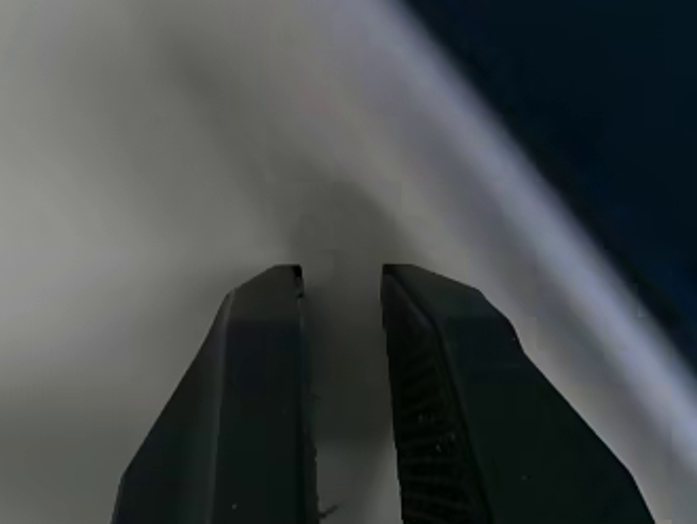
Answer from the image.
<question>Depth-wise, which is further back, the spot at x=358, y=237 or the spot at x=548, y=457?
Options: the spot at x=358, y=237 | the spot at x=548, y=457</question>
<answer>the spot at x=358, y=237</answer>
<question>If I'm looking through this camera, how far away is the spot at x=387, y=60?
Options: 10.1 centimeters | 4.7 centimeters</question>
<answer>10.1 centimeters</answer>
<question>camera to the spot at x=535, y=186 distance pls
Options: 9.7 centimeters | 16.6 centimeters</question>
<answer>9.7 centimeters</answer>
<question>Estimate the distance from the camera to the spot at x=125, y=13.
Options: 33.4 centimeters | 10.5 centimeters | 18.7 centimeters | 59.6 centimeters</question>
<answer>10.5 centimeters</answer>
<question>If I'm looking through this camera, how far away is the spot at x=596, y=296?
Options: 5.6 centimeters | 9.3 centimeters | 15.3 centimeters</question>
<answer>9.3 centimeters</answer>
